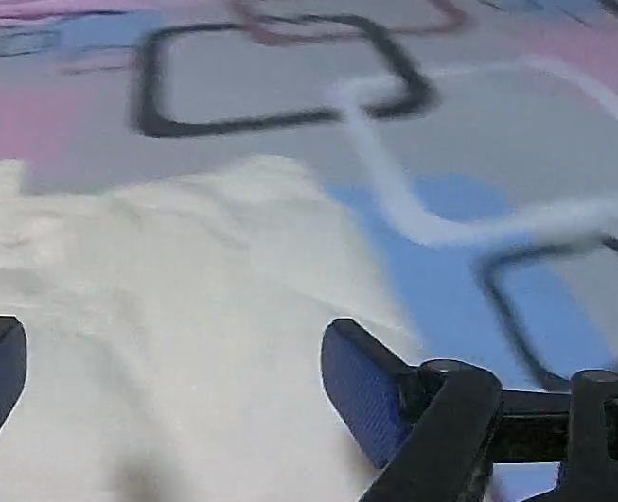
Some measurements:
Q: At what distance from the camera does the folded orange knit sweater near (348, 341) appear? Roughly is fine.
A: not in this picture
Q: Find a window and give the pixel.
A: not found
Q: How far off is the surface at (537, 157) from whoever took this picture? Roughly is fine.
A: 50 cm
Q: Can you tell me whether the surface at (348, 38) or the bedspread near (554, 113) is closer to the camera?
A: the bedspread near (554, 113)
